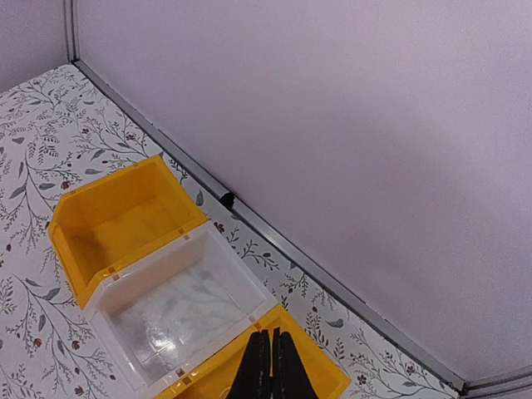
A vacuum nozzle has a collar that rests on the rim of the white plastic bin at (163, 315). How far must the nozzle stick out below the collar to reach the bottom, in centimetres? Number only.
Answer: 7.6
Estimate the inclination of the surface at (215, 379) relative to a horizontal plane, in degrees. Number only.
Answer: 0
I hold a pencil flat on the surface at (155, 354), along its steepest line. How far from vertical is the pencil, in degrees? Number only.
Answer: 89
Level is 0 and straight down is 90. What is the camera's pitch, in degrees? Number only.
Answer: 50
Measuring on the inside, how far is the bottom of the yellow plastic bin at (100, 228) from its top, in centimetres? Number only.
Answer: 7.6
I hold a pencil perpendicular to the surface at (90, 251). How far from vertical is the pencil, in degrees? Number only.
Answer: 1
